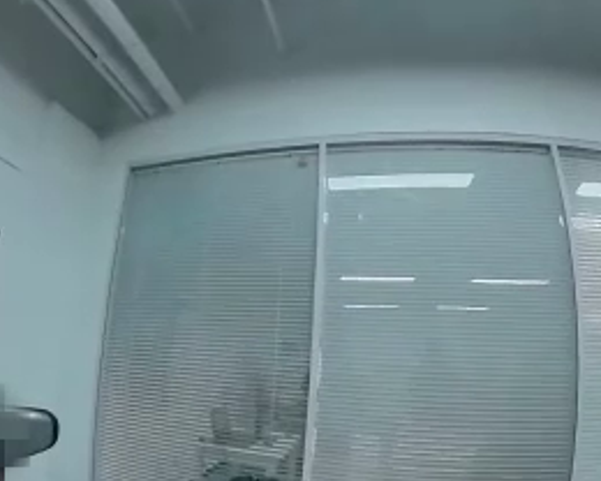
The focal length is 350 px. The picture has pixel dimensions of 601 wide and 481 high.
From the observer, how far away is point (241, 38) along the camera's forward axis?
2400 millimetres

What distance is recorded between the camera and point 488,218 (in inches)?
63.50

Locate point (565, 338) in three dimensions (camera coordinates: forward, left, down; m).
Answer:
(1.353, -1.184, 0.384)

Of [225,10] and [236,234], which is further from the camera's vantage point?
[225,10]

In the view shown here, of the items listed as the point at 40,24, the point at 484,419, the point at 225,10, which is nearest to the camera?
the point at 484,419

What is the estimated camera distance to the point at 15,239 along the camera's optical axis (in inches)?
59.83

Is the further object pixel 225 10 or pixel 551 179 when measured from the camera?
pixel 225 10

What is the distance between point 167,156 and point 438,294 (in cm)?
173.3

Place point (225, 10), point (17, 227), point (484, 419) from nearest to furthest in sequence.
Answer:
1. point (484, 419)
2. point (17, 227)
3. point (225, 10)

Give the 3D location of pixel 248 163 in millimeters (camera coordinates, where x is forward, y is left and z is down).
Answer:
(1964, 285, -440)

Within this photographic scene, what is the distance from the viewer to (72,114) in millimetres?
2052

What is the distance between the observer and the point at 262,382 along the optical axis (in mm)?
1512

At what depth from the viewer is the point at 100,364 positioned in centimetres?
167.9

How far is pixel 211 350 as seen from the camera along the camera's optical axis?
1.611m

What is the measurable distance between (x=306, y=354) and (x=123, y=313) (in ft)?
3.490

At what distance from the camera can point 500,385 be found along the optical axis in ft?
4.375

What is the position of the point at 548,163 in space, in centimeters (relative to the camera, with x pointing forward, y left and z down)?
(166.4, -127.2, -42.8)

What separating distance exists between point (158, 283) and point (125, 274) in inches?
9.64

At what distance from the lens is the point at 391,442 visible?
1320 millimetres

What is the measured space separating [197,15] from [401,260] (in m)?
2.200

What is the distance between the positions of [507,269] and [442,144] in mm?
704

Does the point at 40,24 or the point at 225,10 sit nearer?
the point at 40,24

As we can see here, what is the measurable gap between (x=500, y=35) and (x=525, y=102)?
1.888 ft
